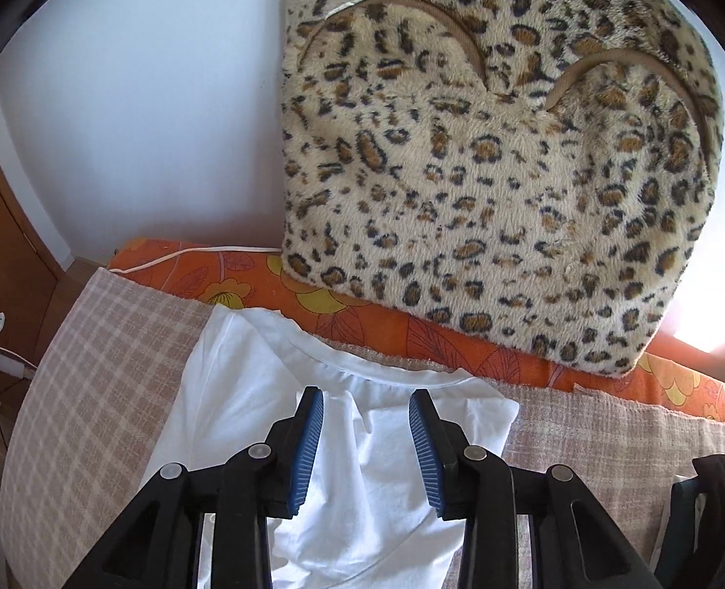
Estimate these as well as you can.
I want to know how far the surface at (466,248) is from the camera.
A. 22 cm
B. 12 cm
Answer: A.
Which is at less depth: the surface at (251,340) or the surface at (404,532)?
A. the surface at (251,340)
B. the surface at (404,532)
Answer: B.
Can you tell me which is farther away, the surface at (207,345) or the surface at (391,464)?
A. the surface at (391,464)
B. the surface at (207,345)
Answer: B.
